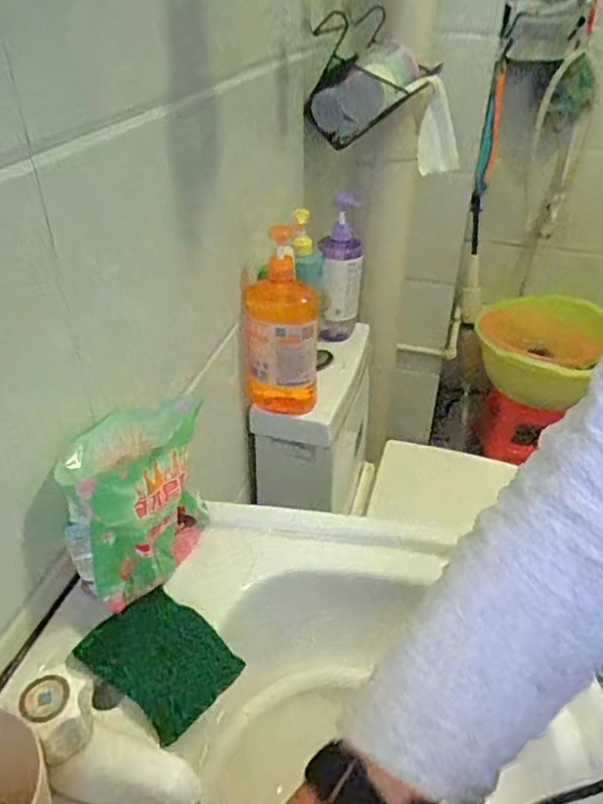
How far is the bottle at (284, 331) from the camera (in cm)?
86.3
